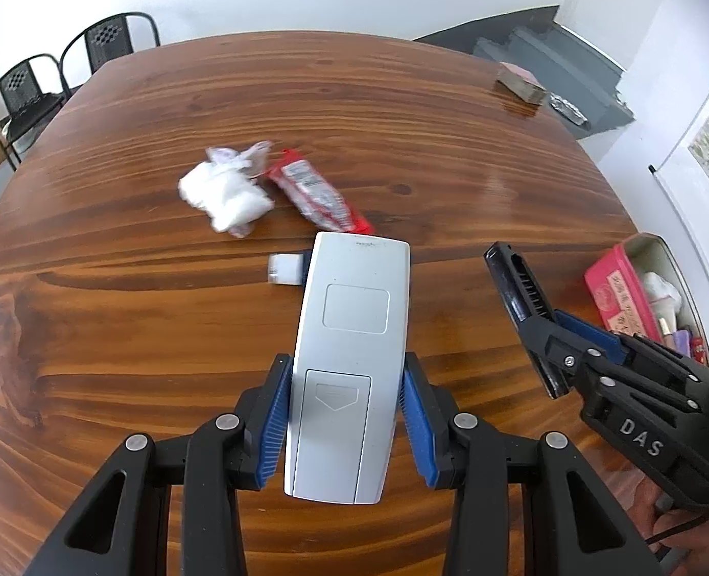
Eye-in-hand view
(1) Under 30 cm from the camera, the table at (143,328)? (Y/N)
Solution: Y
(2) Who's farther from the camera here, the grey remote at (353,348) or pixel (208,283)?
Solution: I think pixel (208,283).
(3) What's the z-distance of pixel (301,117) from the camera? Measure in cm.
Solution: Roughly 31.6 cm.
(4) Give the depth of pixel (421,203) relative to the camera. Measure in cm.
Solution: 27.5 cm, roughly.
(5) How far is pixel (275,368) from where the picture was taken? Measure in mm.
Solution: Estimated at 103 mm.
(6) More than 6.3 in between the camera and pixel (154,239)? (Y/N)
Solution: Y
